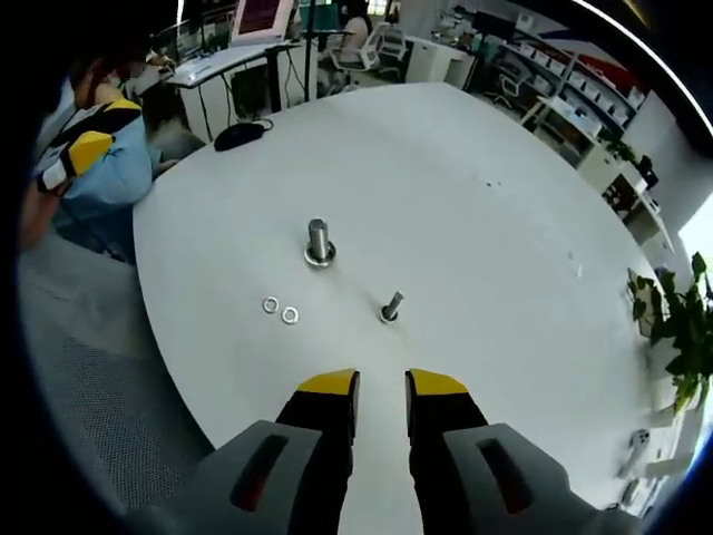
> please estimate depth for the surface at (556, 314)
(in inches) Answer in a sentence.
The surface at (556, 314) is at a depth of 11.1 inches.
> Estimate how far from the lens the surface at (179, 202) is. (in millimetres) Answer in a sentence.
The depth of the surface at (179, 202) is 297 millimetres.
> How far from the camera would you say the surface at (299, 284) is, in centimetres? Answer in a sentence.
The distance between the lens and the surface at (299, 284) is 25.9 centimetres.
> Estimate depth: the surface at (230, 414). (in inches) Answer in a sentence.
From the viewpoint of this photo, the surface at (230, 414) is 6.9 inches away.
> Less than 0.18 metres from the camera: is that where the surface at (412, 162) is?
No
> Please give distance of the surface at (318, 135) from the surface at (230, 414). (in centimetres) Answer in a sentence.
A string stretched from the surface at (318, 135) to the surface at (230, 414) would measure 48.3 centimetres.
